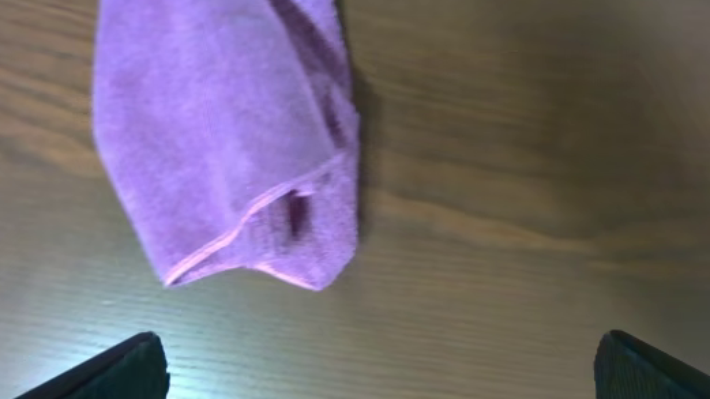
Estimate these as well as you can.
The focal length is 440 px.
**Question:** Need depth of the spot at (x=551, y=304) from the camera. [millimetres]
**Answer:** I'd say 264 millimetres.

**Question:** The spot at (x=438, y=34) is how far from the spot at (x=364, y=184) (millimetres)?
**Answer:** It comes to 106 millimetres.

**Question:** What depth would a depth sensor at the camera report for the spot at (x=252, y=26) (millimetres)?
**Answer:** About 246 millimetres.

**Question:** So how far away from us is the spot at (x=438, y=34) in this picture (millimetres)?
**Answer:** Looks like 275 millimetres.

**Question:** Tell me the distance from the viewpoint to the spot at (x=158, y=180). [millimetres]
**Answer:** The camera is 239 millimetres from the spot at (x=158, y=180).

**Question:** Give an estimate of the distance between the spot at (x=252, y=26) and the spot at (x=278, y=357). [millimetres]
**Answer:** 184 millimetres or so.

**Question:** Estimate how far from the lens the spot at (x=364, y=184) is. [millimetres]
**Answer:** About 262 millimetres from the camera.

